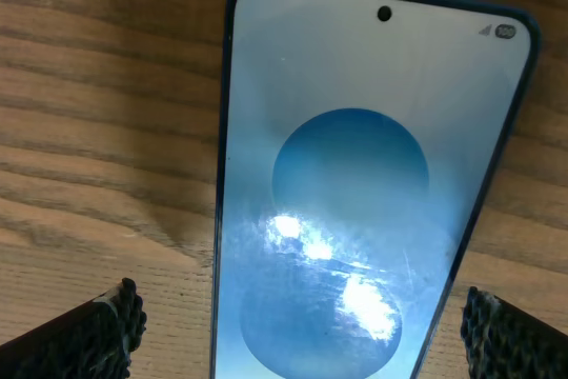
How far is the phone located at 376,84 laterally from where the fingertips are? right: 0.019 m
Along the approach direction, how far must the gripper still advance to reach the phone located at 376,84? 0.019 m
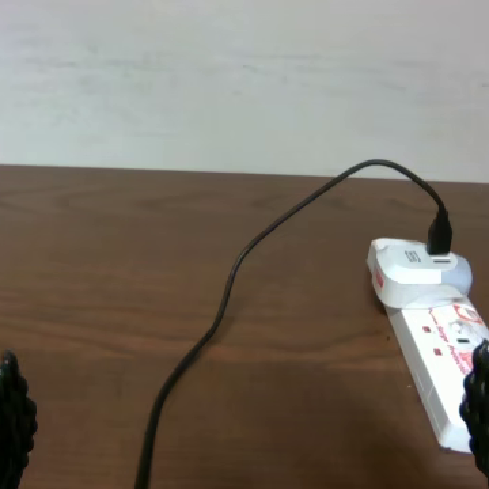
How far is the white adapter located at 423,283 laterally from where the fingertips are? right: 0.135 m
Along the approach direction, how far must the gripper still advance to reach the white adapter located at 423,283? 0.213 m
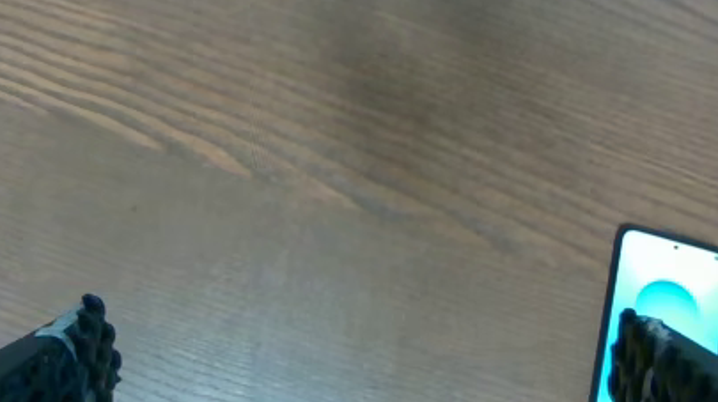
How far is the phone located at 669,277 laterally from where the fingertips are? right: 0.195 m
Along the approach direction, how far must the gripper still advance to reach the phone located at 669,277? 0.226 m
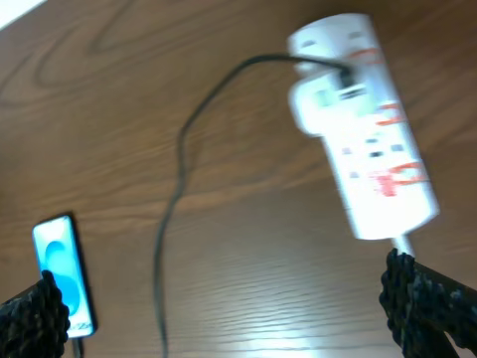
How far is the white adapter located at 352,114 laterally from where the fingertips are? right: 0.113 m
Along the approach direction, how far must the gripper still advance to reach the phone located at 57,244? 0.282 m
